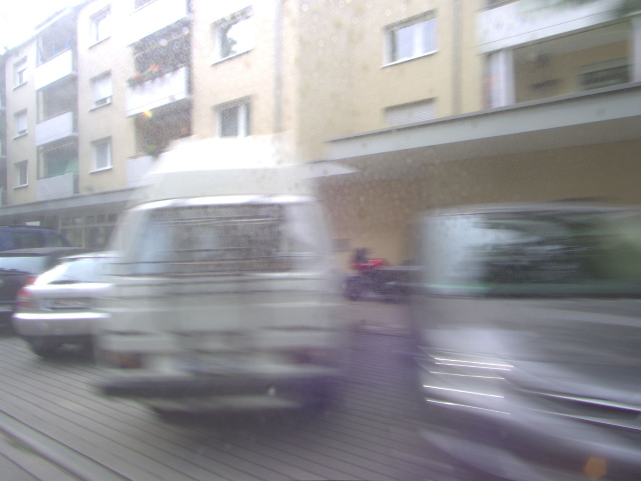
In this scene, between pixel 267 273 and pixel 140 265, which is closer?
pixel 267 273

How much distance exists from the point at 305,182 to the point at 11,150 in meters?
27.3

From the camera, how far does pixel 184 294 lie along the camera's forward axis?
2850 millimetres

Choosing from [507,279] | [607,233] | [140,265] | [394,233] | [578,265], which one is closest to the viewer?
[607,233]

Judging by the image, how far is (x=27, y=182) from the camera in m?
23.1

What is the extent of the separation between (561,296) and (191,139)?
3.11 m

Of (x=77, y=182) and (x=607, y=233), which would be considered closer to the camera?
(x=607, y=233)

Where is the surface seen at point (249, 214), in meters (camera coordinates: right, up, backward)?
(-0.57, 0.20, -3.20)

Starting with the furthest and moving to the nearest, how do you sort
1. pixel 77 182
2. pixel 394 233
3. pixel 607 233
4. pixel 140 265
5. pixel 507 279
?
1. pixel 77 182
2. pixel 394 233
3. pixel 507 279
4. pixel 140 265
5. pixel 607 233

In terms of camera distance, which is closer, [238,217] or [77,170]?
[238,217]

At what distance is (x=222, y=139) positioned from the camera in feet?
11.4

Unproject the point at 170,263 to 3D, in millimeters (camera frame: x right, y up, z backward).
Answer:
(-1243, -185, -3296)

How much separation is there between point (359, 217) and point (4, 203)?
23.8 meters

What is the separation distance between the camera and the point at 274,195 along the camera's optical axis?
3.24 m

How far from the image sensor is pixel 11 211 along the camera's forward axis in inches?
795

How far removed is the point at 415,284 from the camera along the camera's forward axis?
2.75m

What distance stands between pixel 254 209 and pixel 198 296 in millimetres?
784

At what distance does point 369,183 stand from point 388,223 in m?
1.18

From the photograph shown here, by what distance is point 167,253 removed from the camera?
3138 mm

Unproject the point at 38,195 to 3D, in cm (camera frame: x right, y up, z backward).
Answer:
(-1472, 225, -2097)

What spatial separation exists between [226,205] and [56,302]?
347 centimetres

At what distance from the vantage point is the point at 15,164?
77.0 feet

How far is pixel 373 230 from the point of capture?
10.4m
